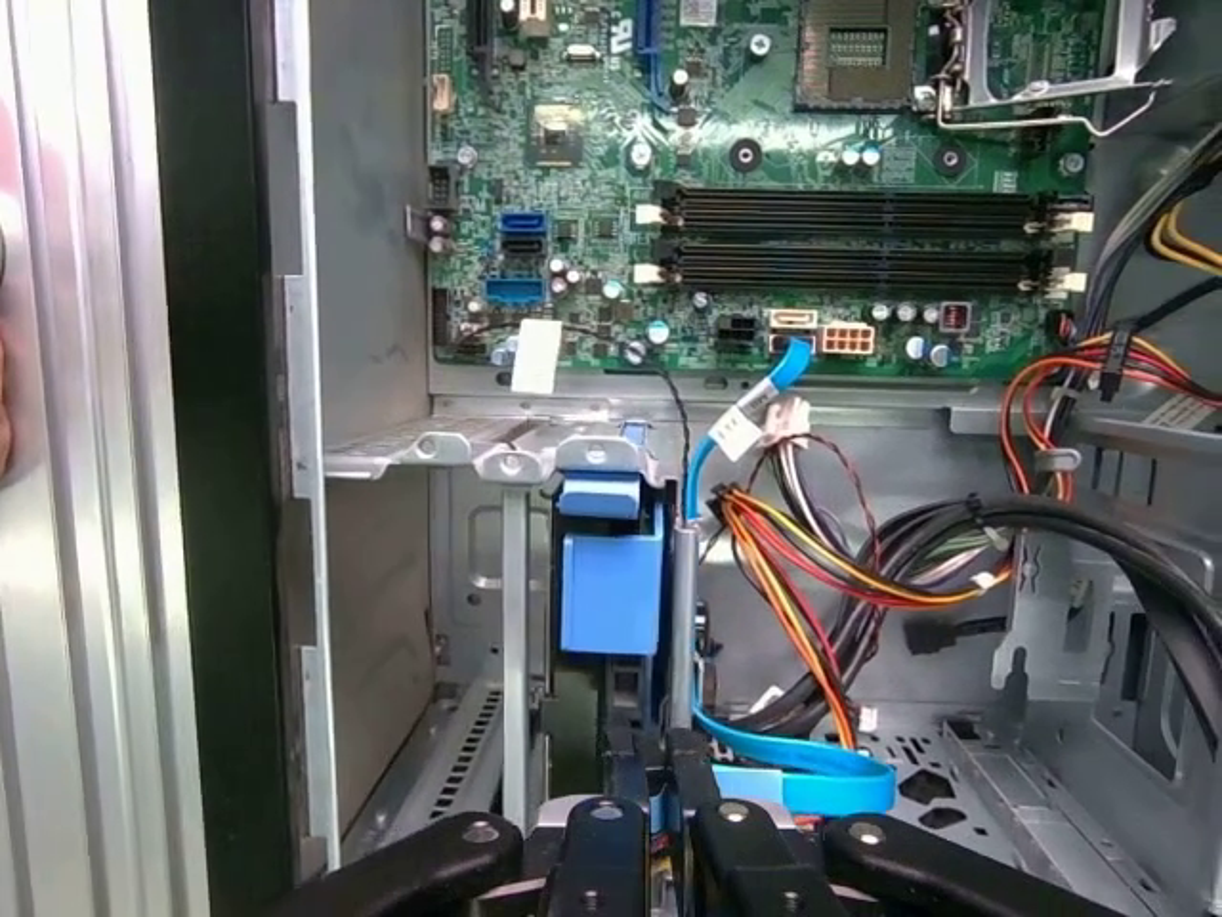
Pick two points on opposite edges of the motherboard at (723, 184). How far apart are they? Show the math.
True span ≈ 24.4 cm
Endpoints: (431, 179), (1084, 192)
Span in pixels = √((1084 − 431)² + (192 − 179)²) = 653 px
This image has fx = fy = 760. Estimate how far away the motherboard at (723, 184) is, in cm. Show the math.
Distance from the camera = focal length × true span ÷ span in pixels = 760 × 24.4 ÷ 653 = 28.4 cm
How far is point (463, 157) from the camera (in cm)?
28.7
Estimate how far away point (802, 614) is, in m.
0.253
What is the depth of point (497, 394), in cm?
31.0
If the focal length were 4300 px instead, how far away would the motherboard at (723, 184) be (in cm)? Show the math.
Distance from the camera = focal length × true span ÷ span in pixels = 4300 × 24.4 ÷ 653 = 160.7 cm
